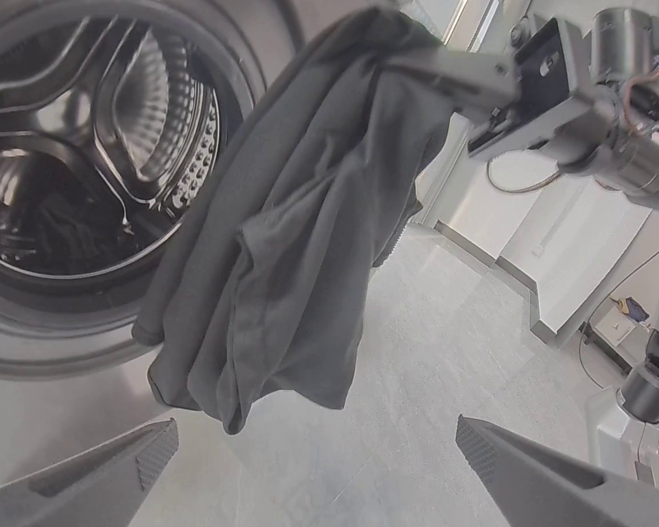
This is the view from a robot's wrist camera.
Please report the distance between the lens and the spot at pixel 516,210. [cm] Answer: Approximately 214.9 centimetres.
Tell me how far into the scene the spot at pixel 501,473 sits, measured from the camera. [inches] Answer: Close to 2.7 inches.
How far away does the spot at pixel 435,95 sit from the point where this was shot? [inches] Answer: 5.5 inches from the camera.
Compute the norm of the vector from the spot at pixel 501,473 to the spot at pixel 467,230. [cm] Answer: approx 260.9 centimetres
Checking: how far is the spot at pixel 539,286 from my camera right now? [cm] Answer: The camera is 214.7 centimetres from the spot at pixel 539,286.
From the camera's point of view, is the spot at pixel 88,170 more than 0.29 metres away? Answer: yes
